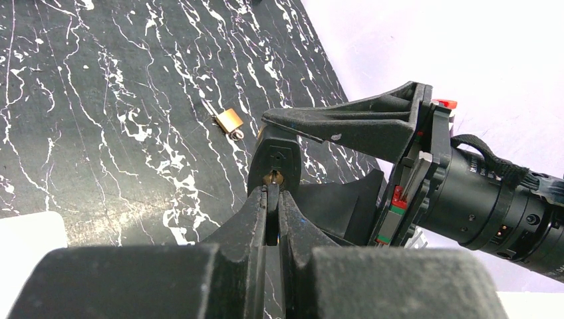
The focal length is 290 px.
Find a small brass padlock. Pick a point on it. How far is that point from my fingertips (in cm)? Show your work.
Where the fingertips would meet: at (272, 196), depth ≈ 14.9 cm
Small brass padlock: at (228, 119), depth ≈ 44.7 cm
Ahead = object depth - fingertip depth = 44.7 - 14.9 = 29.8 cm
Right of the fingertips ≈ -7.3 cm
Down from the fingertips ≈ -8.4 cm
Distance = sqrt(ahead^2 + right^2 + down^2) = sqrt(29.8^2 + (-7.3)^2 + (-8.4)^2) = 31.8 cm
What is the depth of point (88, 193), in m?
0.300
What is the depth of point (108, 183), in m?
0.315
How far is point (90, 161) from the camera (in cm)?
31.2
